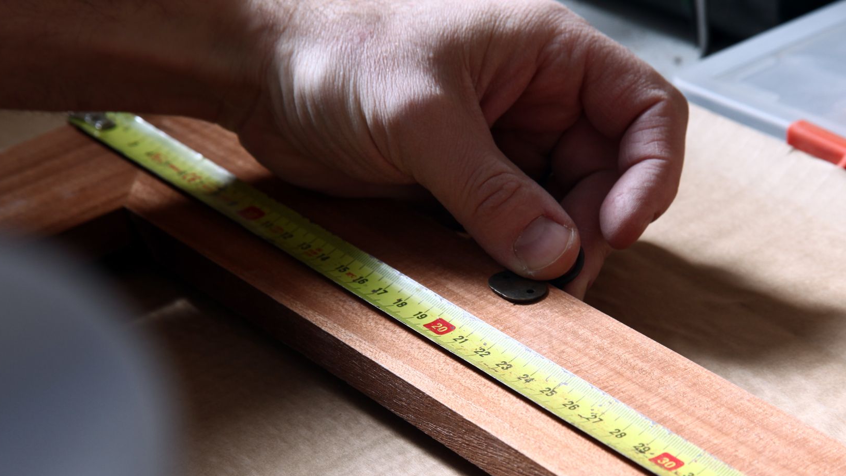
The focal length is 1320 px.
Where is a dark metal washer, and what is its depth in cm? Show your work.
Position in the image: (517, 287)
Opposite edges: (489, 282), (547, 293)
Span in pixels = sqrt((547 - 489)^2 + (293 - 282)^2) = 59 px
Actual span ≈ 2.0 cm
Depth = focal length * actual span / span in pixels = 1320 * 2.0 / 59 = 44.7 cm
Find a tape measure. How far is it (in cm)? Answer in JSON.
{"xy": [519, 369], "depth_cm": 41.5}
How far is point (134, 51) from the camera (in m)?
0.485
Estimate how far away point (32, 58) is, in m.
0.483
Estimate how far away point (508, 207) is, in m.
0.448
